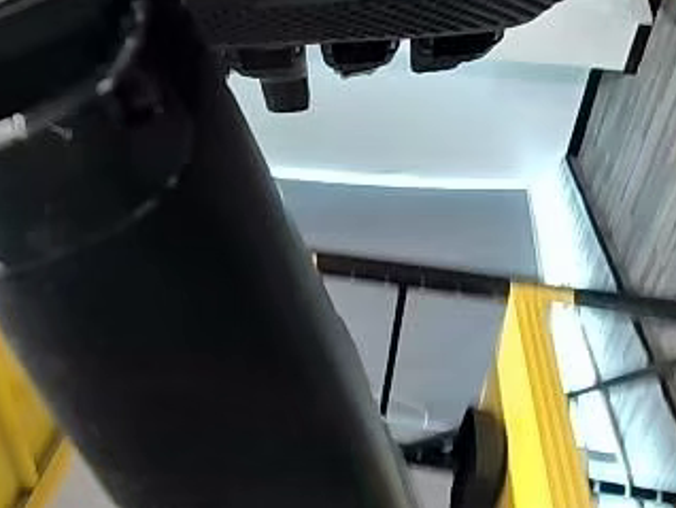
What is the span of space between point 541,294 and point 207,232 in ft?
2.998

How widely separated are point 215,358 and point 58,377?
0.060 feet

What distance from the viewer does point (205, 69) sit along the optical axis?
66 mm

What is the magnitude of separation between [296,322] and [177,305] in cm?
1.5

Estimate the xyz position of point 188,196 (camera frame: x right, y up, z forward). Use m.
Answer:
(-0.016, 0.006, 0.066)

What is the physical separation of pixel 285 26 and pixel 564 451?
733mm

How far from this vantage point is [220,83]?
0.232ft

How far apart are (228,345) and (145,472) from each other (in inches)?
0.79

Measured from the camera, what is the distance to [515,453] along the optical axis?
0.818 metres

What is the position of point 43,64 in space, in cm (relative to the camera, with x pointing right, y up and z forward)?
(-2.8, 1.8, 5.7)

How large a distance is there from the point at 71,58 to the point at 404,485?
81 millimetres

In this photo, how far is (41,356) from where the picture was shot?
2.79 inches

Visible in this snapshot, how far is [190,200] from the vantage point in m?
0.067

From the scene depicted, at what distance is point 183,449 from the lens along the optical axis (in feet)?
0.249

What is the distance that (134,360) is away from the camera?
2.76 inches

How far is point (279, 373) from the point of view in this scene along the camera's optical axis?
7.7cm

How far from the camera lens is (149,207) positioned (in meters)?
0.064

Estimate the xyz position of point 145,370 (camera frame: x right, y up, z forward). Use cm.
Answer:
(-2.2, -1.3, 7.1)
